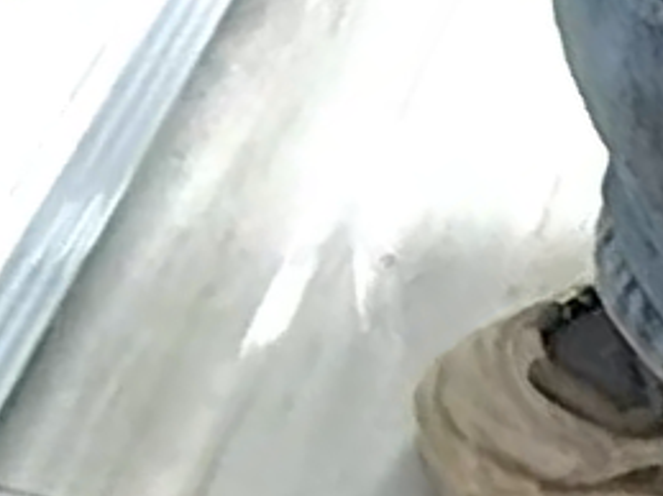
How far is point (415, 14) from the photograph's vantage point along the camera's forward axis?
2.728ft

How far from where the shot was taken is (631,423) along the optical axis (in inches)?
20.65

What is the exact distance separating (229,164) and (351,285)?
106 millimetres

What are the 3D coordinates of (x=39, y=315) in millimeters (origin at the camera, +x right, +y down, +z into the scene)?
(-97, 23, 527)

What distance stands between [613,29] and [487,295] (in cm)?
24.4

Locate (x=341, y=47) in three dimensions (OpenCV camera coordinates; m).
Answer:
(0.005, -0.101, 0.807)

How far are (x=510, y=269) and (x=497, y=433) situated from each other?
15.3 centimetres

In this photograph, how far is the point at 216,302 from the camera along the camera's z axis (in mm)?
666

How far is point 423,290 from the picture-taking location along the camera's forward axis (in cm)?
67.1

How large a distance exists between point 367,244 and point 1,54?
0.173m

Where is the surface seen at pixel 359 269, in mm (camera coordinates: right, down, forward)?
(12, 9, 676)

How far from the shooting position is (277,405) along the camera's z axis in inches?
24.93

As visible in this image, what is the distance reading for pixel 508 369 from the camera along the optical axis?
544mm

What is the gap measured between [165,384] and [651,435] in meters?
0.206

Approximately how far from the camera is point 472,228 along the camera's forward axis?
0.693 meters

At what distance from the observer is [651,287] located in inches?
19.53

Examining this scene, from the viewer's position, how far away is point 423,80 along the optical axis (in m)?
0.783
